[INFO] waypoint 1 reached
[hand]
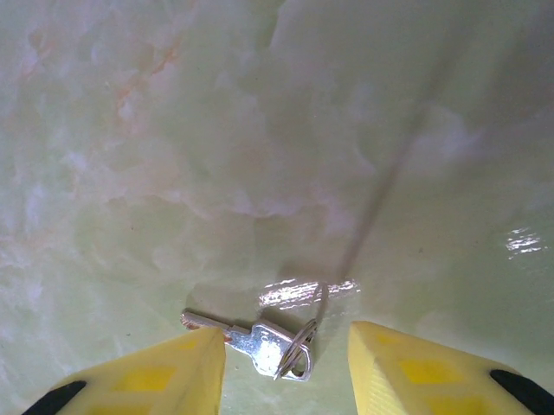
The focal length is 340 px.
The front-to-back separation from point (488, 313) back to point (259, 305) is 0.026 meters.
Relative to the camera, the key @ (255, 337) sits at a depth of 0.118 meters.
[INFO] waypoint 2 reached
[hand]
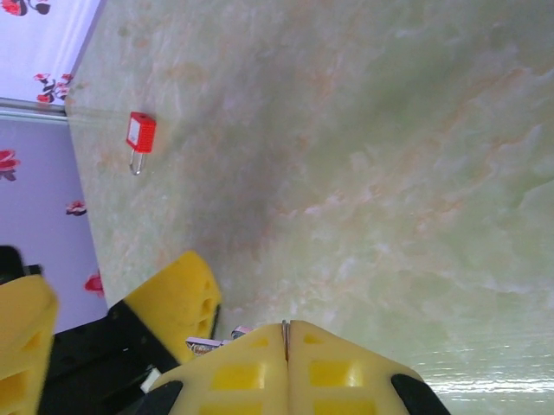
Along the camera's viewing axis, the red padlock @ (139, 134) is 0.444 meters out.
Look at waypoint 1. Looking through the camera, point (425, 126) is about 0.083 meters away.
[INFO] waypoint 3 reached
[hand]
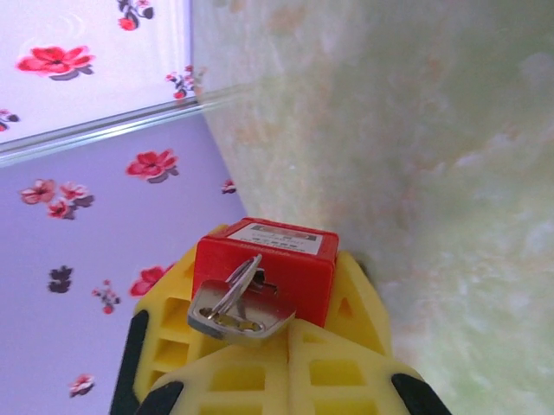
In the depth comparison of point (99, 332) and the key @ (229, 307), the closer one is the key @ (229, 307).
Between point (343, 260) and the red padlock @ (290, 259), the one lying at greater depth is point (343, 260).
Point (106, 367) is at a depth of 0.658 meters.
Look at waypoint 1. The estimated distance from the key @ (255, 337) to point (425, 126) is 0.087 meters.
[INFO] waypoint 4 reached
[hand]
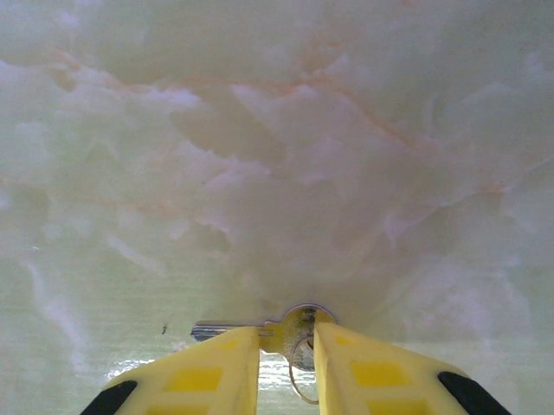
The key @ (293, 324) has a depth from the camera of 0.098 meters.
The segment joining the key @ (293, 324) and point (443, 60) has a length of 0.080 meters.
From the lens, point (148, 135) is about 0.091 meters away.
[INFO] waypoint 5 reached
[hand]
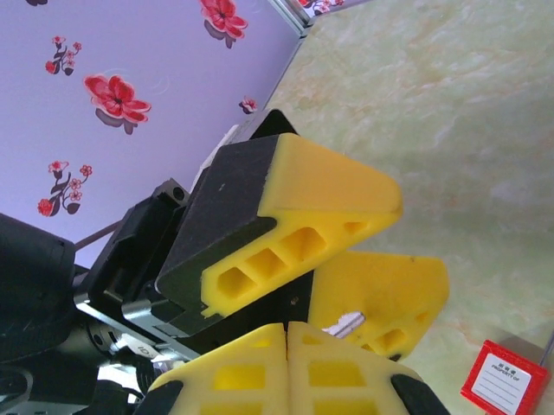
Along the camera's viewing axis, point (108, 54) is 0.593 meters out.
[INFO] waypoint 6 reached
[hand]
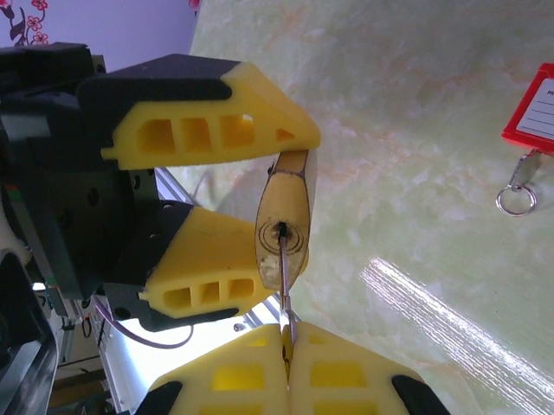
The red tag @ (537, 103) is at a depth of 0.188 meters.
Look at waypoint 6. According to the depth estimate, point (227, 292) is 0.130 meters from the camera.
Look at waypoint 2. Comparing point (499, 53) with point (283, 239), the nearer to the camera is point (499, 53).
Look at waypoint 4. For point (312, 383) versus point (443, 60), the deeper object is point (312, 383).
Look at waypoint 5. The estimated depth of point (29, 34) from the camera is 0.529 meters.
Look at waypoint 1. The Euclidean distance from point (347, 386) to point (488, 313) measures 0.051 meters.
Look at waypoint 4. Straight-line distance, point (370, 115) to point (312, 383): 0.080 meters.
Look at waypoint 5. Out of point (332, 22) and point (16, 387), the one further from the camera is point (332, 22).
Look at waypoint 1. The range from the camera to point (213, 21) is 0.093 meters.
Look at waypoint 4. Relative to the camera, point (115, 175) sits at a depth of 0.094 meters.
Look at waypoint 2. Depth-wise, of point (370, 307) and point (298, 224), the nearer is point (370, 307).
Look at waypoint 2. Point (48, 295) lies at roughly 0.104 meters from the camera.
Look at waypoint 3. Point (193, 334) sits 0.105 meters from the camera.
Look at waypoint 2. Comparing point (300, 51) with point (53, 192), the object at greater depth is point (53, 192).
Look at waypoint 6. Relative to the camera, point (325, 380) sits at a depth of 0.069 meters.
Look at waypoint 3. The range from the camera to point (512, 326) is 0.207 meters.
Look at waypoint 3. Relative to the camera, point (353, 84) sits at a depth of 0.263 meters.
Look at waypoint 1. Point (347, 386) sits 0.113 meters from the camera.
